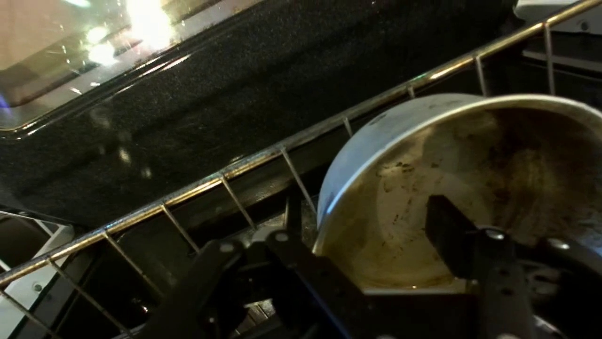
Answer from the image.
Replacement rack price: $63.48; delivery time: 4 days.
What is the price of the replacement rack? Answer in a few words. $63.48
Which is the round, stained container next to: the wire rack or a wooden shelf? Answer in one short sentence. The round, stained container is next to the wire rack.
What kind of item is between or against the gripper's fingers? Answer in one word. Pot
Need depth of the point at (164, 106) from the camera. In inches, please. Just the number. 12.8
Let me check the distance from the point at (285, 252) to the silver pan at (400, 188). In inches, please. Just the number. 4.7
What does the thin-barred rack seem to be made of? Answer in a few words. Shiny metal wire
